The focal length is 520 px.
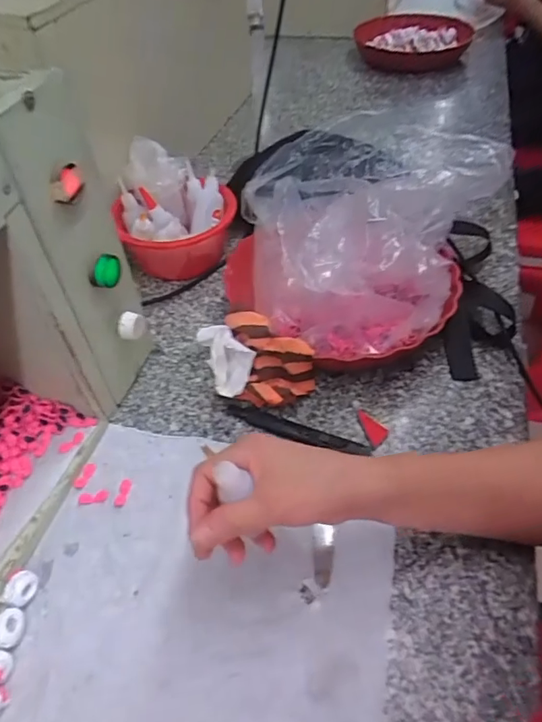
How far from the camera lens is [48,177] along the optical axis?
0.356 meters

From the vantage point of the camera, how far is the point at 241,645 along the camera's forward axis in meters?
0.368

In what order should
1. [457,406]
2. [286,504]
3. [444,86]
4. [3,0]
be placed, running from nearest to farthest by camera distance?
[286,504], [457,406], [3,0], [444,86]

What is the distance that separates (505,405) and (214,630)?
0.327 meters

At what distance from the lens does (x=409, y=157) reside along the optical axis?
63.7cm

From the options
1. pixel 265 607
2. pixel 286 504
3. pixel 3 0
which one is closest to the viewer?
pixel 286 504

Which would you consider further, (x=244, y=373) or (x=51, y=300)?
(x=244, y=373)

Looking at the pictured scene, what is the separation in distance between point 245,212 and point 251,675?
477mm

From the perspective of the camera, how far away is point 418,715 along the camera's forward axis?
338mm

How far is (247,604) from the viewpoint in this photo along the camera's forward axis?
1.271ft

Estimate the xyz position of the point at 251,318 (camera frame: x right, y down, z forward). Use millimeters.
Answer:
(-19, -42, 504)

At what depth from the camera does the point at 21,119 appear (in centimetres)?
32.6

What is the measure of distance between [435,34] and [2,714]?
1.316 metres

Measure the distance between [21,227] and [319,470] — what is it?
0.836 feet

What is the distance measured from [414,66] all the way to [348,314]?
0.763 meters

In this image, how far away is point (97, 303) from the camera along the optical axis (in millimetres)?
461

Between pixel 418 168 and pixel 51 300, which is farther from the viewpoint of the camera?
pixel 418 168

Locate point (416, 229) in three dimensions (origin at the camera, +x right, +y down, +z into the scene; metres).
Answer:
(0.143, -0.130, 0.514)

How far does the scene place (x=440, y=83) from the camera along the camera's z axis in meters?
1.021

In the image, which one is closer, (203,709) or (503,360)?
(203,709)

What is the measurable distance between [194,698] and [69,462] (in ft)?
0.713

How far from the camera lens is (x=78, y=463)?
45.9 cm

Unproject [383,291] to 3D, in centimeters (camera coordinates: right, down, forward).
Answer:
(11.7, -7.2, 54.0)
